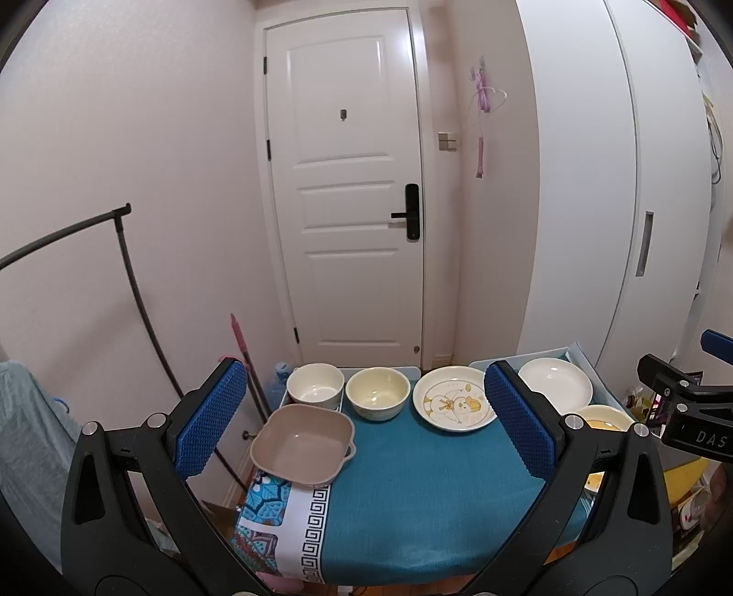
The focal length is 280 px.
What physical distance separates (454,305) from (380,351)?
542 millimetres

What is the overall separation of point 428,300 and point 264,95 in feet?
4.535

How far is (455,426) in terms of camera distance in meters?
0.460

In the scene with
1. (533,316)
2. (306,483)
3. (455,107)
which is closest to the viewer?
(306,483)

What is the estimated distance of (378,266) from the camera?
145.6 centimetres

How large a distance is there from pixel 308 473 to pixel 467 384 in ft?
1.164

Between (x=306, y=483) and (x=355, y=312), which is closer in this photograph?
(x=306, y=483)

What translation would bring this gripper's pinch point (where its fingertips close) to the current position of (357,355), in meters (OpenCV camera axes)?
(-0.057, 0.368, 1.601)

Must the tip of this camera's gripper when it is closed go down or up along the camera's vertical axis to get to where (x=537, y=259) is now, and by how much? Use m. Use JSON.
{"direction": "up", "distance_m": 0.108}

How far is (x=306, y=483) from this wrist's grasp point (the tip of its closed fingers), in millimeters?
339

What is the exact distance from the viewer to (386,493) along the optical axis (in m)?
0.353

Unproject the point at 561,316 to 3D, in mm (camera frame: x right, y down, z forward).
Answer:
(497, 64, 592)

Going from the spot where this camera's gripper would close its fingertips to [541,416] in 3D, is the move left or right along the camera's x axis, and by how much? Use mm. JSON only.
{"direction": "right", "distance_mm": 53}

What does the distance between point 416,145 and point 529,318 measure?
93.0 centimetres

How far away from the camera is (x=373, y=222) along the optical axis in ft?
4.492

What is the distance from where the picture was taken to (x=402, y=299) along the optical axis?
4.894 ft

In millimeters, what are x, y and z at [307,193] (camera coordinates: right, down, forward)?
(-300, -501, 1369)

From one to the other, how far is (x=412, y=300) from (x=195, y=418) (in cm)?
144.3

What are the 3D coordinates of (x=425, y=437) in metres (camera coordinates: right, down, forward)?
(0.107, 0.264, 0.456)

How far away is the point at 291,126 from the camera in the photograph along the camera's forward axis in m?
1.202

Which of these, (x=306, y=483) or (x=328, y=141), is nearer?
(x=306, y=483)

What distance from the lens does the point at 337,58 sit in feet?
3.442

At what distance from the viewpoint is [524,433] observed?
7.2 cm

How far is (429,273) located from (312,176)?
76.6cm

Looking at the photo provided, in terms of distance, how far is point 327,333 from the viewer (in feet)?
5.599

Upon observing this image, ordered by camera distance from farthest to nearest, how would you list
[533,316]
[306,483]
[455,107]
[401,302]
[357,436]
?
[401,302]
[455,107]
[533,316]
[357,436]
[306,483]

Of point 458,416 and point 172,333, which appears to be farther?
point 172,333
